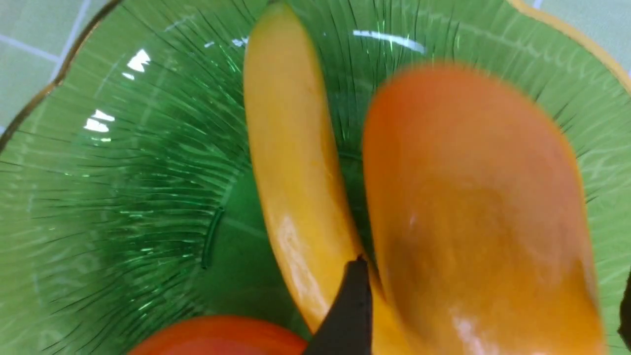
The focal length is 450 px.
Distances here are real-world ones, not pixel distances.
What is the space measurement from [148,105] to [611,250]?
0.19m

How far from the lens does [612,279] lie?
168 millimetres

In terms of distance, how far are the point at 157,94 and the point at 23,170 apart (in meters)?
0.06

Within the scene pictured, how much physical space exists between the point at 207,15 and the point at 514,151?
126mm

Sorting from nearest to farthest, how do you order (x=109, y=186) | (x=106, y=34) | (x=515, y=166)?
(x=515, y=166)
(x=106, y=34)
(x=109, y=186)

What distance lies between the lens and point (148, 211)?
0.658ft

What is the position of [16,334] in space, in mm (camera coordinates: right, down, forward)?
(-119, 58, 173)

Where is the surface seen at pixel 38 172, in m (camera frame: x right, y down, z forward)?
(-0.112, -0.005, 0.176)

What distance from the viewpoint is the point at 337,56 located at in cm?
18.9

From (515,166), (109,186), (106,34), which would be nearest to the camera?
(515,166)

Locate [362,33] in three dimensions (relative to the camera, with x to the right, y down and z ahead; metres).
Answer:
(0.015, -0.061, 0.181)

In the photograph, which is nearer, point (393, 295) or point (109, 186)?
point (393, 295)

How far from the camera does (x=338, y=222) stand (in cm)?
14.4

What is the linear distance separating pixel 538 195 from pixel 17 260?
18.8 centimetres

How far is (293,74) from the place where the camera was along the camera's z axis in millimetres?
150

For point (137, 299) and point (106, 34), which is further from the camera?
point (137, 299)

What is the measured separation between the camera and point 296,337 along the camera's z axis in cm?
15.1

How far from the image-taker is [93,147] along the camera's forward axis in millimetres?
186

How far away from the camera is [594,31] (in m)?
0.20

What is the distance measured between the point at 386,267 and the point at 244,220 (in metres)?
0.09

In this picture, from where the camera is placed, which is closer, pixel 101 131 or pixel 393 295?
pixel 393 295

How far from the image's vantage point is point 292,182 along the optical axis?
0.14 m

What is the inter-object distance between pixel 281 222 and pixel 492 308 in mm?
66
